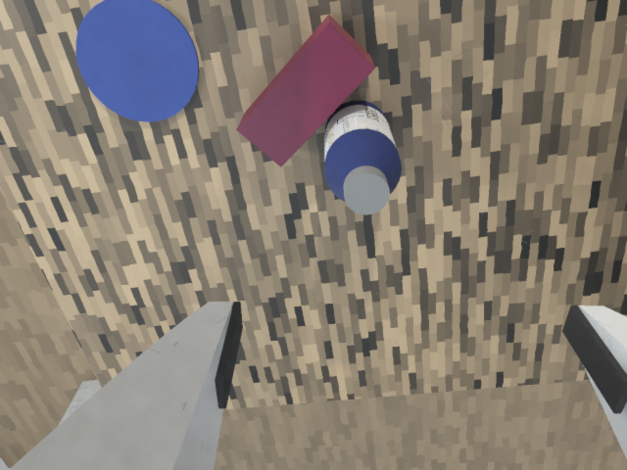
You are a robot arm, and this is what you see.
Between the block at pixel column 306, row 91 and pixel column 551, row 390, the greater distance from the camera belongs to pixel column 551, row 390.
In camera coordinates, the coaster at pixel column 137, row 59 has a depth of 16 inches.
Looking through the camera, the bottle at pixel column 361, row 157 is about 13 inches away.
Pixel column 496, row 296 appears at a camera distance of 21 inches.
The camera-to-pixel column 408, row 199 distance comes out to 18 inches.
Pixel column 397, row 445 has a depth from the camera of 72 inches.
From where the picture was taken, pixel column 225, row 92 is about 17 inches away.
